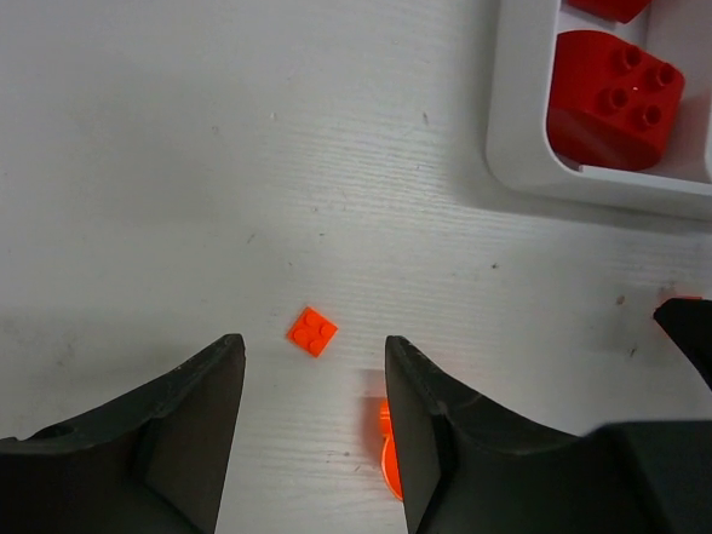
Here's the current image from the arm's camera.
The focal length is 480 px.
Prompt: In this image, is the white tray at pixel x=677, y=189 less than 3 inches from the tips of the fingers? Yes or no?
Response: no

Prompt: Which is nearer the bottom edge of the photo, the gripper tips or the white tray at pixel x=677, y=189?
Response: the gripper tips

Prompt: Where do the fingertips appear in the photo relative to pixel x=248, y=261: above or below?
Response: below

